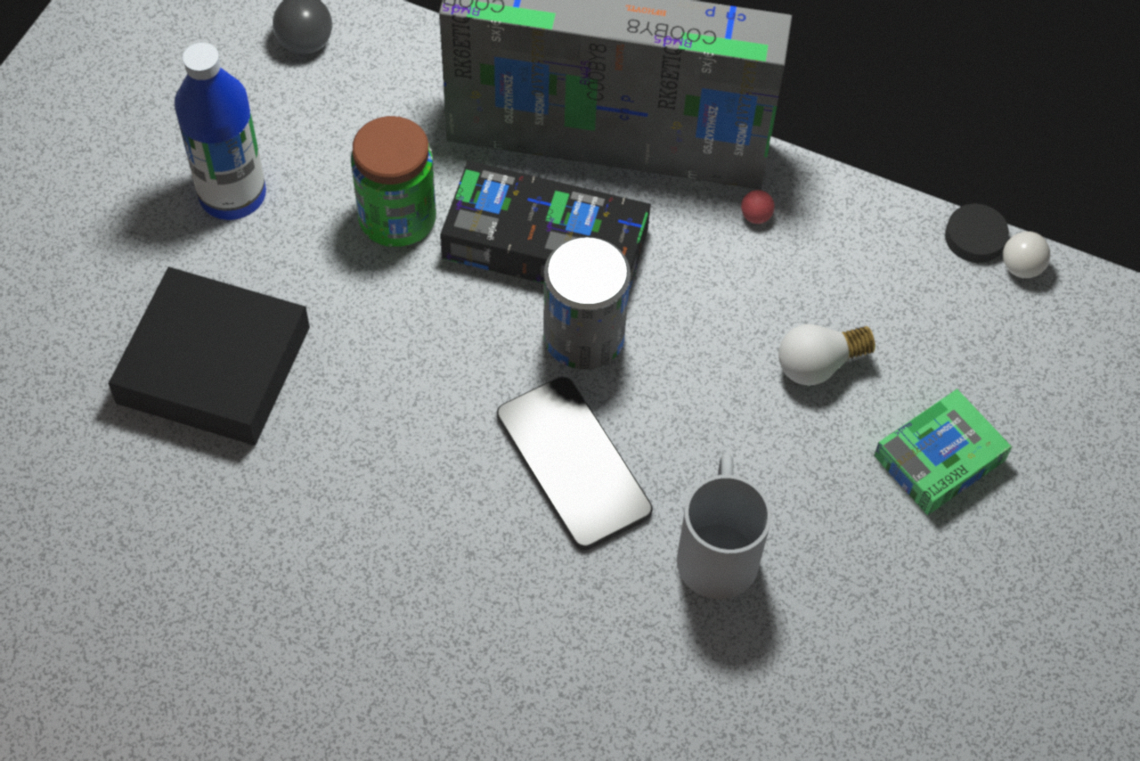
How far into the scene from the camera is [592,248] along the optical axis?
5.282 ft

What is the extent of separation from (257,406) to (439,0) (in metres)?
1.500

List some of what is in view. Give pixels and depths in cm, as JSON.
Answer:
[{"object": "ball", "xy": [302, 25], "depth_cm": 180.2}, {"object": "bulb", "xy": [821, 351], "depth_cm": 163.2}]

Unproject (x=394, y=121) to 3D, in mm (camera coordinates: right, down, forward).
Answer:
(-157, -231, 1668)

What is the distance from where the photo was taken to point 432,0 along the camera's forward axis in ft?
9.740

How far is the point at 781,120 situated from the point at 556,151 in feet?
3.767

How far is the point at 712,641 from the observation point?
1550 millimetres

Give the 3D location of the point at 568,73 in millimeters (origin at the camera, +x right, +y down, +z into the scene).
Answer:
(-1, -276, 1679)

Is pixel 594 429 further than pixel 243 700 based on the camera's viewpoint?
Yes

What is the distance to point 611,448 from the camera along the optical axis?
64.11 inches

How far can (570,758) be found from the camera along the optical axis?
4.914 feet

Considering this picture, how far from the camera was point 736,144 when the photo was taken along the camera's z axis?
5.660 feet

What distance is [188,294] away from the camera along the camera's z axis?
1.663 metres

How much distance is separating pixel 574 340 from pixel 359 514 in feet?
0.786

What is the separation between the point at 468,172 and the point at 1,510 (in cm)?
51.4

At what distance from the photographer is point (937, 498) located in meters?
1.590

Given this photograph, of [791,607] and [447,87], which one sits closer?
[791,607]

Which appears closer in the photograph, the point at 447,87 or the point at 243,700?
the point at 243,700
